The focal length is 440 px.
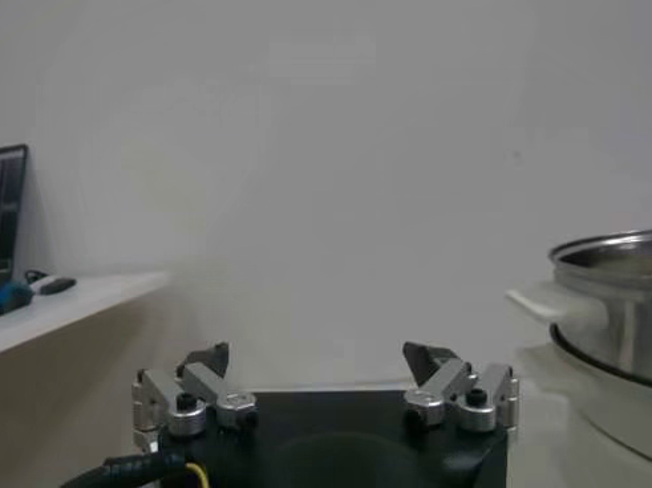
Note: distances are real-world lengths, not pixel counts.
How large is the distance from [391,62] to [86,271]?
1.949 ft

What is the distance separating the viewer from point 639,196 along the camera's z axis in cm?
62.9

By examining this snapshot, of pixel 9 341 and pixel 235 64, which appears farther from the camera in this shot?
pixel 235 64

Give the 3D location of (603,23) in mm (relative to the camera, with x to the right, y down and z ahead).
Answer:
(365, -291, 610)

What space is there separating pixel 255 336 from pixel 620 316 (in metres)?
0.519

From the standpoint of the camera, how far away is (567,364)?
1.162 ft

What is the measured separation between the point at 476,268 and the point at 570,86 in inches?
10.86

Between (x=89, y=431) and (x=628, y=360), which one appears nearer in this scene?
(x=628, y=360)

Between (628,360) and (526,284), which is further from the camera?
(526,284)

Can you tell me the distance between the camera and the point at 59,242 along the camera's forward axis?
72.1 centimetres

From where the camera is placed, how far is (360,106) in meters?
0.651

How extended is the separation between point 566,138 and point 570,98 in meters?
0.053

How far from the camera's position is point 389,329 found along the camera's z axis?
68.5 centimetres

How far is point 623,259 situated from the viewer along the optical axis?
0.457 metres

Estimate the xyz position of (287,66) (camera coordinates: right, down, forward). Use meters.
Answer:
(-0.059, -0.264, 0.655)

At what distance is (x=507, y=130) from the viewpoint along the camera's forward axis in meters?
0.636

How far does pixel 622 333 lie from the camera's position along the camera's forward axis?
0.305 metres

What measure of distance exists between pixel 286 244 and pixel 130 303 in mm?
289

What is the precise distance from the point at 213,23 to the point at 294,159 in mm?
242

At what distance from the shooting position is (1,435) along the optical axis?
2.546ft

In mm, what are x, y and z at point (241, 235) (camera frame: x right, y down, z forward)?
(-136, -14, 690)
